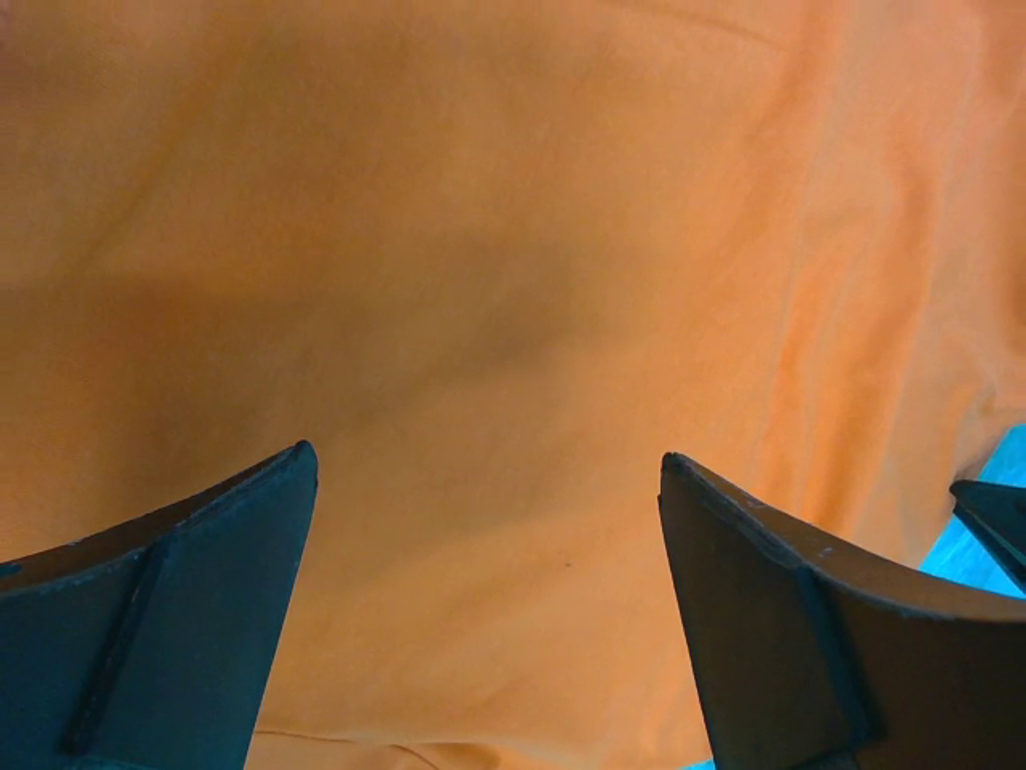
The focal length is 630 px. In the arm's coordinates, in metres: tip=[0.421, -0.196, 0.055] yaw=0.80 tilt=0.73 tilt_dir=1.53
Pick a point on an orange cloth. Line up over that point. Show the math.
Orange cloth: at (504, 249)
Spot straight below the gripper: (411, 400)
Gap right in the picture ≈ 0.030 m
Gap up in the picture ≈ 0.041 m
Picture right, in the arm's axes = (cos(yaw), sin(yaw)) = (cos(0.80), sin(0.80)) = (0.697, 0.717)
Picture up, in the arm's axes = (-sin(yaw), cos(yaw)) = (-0.717, 0.697)
Move = gap right · picture right + gap up · picture up = 0.030 · (0.697, 0.717) + 0.041 · (-0.717, 0.697) = (-0.008, 0.050) m
Target = tip + move = (0.421, -0.196) + (-0.008, 0.050) = (0.413, -0.146) m
Distance to move = √((-0.008)² + 0.050²) = 0.051 m
Already lined up (within 0.02 m)? 0.051 ≥ 0.02, so no
